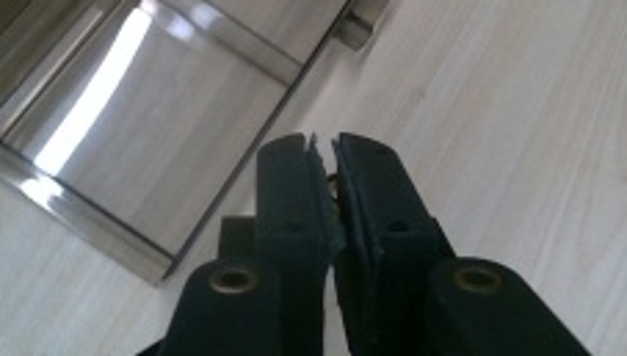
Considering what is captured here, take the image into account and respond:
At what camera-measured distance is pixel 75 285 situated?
0.173 metres

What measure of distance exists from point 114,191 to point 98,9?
0.063m

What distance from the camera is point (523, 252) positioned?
21.1 cm

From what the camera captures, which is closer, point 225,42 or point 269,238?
point 269,238

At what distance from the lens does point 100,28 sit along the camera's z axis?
0.192 m

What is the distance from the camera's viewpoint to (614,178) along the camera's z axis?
0.226 m

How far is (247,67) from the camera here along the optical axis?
0.663 ft

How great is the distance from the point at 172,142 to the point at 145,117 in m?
0.012

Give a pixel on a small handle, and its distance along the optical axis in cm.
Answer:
(371, 1), 20.2 cm

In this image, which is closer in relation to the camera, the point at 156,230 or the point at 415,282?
the point at 415,282

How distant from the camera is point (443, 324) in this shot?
2.72 inches

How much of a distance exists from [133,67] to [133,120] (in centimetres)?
1.8

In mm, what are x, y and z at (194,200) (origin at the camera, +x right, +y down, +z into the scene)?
(-38, 7, 187)

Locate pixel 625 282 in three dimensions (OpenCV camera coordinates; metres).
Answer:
(0.107, 0.036, 0.217)

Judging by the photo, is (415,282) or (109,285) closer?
(415,282)

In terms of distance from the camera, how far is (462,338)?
6.4cm

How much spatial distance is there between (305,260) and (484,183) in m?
0.150

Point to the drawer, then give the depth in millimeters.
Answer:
[136,78], 191 millimeters

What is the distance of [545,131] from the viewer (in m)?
0.225
